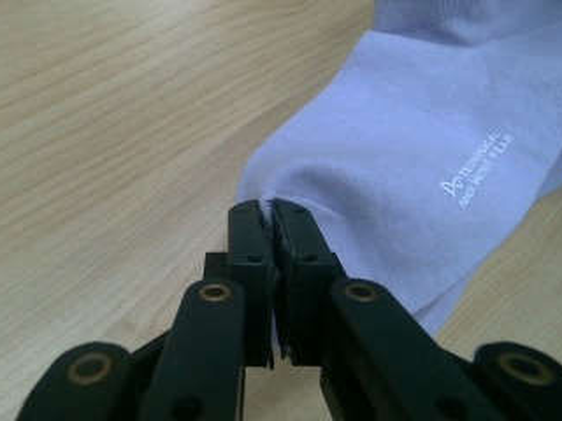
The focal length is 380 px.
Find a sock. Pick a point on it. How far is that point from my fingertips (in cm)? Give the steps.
Where the fingertips would meet: at (259, 236), depth: about 11.4 cm
Sock: at (417, 155), depth: about 10.9 cm
Forward = object depth - fingertip depth = 10.9 - 11.4 = -0.5 cm
Right of the fingertips: about 4.5 cm
Down from the fingertips: about -2.3 cm
Total distance = sqrt(forward^2 + right^2 + down^2) = sqrt((-0.5)^2 + 4.5^2 + (-2.3)^2) = 5.1 cm
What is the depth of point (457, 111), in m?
0.128
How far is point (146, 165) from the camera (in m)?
0.167
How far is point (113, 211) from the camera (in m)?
0.157
